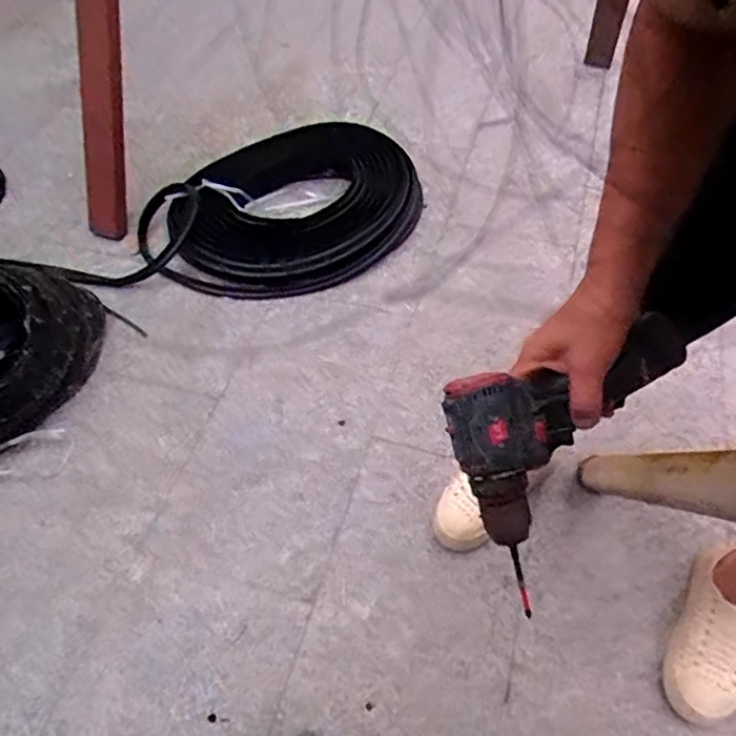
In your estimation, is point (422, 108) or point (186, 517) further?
point (422, 108)

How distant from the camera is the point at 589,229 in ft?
4.850

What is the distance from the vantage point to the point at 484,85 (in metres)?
1.826

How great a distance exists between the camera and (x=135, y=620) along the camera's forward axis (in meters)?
0.920

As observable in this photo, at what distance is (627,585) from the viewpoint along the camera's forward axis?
0.929 meters

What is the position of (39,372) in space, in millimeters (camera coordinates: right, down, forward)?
(-592, 9, 1110)

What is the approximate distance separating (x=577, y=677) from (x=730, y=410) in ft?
1.859

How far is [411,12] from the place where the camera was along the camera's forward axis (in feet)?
7.000

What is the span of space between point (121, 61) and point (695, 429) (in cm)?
145.2

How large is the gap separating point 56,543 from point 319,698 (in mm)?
493

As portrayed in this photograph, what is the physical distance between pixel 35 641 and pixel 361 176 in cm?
114.5

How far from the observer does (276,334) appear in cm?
123.3

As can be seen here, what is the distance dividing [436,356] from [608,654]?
57.6 centimetres

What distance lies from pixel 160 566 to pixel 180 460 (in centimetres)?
19.0

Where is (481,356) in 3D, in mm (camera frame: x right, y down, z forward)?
(221, -22, 1205)

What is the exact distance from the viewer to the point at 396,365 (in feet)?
3.870

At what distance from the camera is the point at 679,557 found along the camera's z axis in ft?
3.122

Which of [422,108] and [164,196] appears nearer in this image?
[164,196]

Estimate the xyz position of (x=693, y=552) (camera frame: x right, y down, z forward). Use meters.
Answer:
(0.503, 0.285, 0.952)

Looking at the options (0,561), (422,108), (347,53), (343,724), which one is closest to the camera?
(343,724)

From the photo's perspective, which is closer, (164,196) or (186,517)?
(186,517)

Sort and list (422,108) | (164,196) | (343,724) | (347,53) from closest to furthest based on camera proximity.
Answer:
(343,724) < (164,196) < (422,108) < (347,53)

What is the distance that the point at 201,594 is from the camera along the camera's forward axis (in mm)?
934
